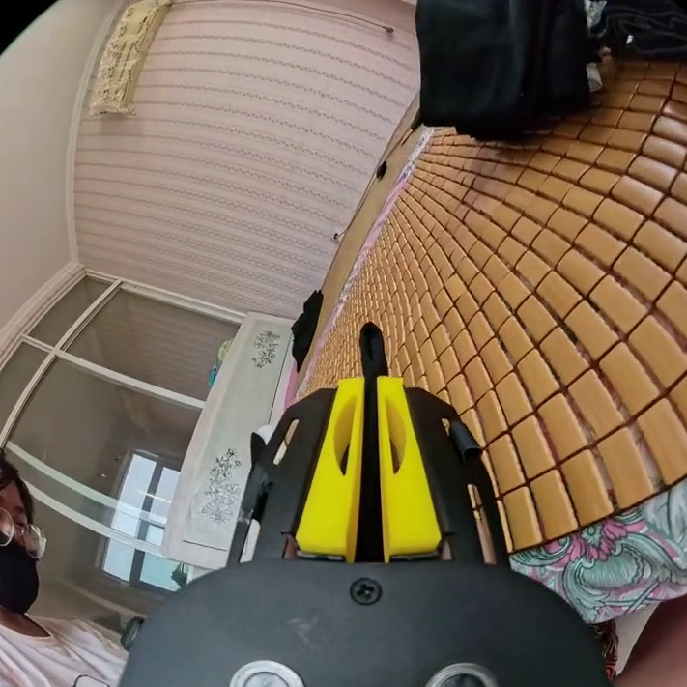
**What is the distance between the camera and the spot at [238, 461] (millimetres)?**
1537 mm

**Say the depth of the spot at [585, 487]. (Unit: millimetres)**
103 mm

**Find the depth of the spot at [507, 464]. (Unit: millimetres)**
167 mm

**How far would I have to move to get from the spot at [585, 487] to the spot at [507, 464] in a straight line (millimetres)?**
67 mm

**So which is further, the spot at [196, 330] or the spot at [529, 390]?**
The spot at [196, 330]

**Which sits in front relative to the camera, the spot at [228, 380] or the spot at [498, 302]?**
The spot at [498, 302]

